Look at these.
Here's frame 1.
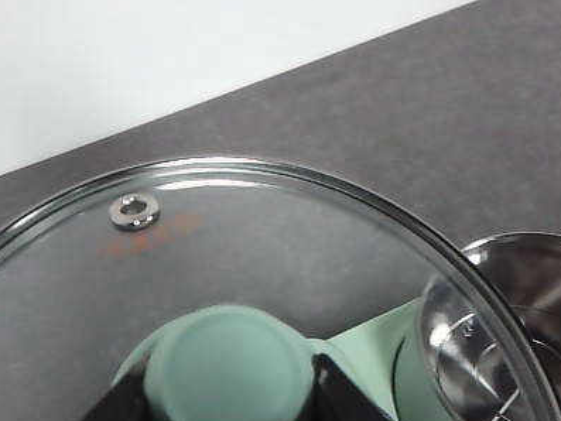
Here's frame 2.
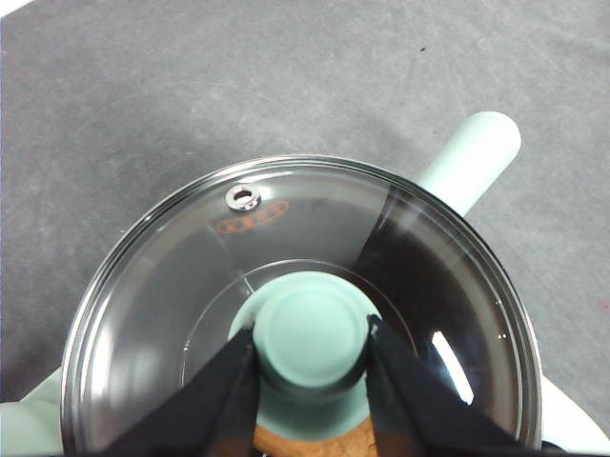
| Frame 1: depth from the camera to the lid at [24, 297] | 15.6 centimeters. |
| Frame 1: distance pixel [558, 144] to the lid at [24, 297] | 62.0 centimeters. |
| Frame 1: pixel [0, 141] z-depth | 58.6 centimeters. |
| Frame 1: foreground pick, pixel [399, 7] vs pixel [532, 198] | Pixel [532, 198]. |
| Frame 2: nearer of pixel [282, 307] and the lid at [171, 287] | Pixel [282, 307]. |
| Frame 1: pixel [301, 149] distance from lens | 65.0 centimeters. |
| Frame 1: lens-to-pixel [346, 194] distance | 18.2 centimeters. |
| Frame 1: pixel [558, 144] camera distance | 66.7 centimeters. |
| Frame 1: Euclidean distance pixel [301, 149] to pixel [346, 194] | 47.2 centimeters. |
